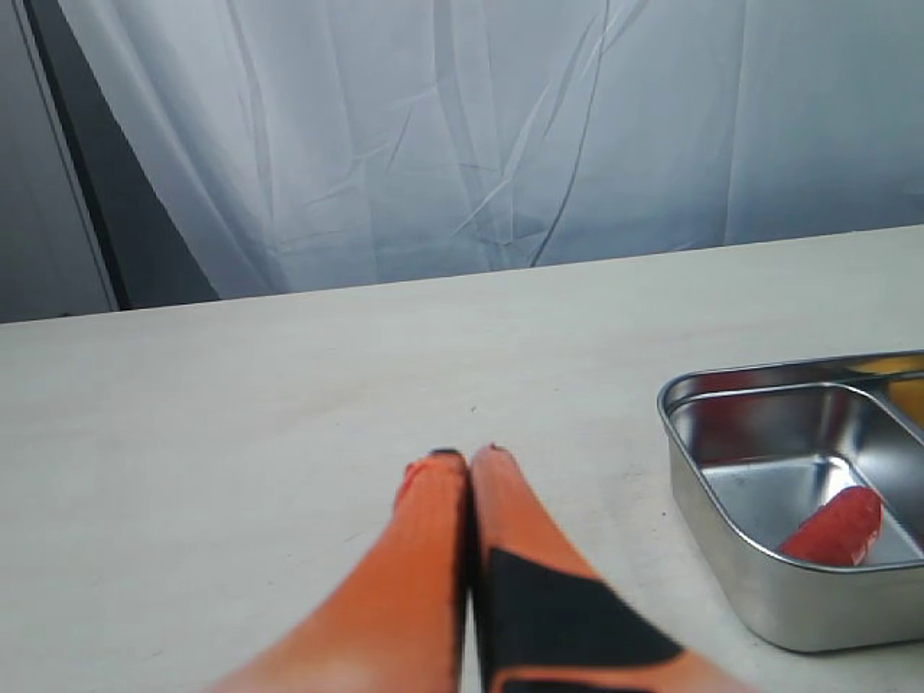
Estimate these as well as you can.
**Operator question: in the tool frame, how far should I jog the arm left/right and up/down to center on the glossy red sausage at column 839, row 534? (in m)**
Right 0.180 meters, then down 0.148 meters.

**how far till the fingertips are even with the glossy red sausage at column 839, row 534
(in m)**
0.185 meters.

